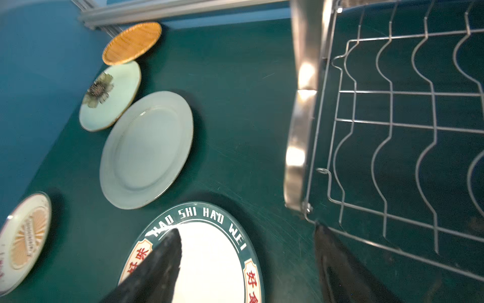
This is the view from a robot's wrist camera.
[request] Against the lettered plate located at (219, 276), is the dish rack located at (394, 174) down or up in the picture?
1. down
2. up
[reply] 2.
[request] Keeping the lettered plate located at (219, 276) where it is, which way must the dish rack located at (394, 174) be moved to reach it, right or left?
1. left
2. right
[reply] 1.
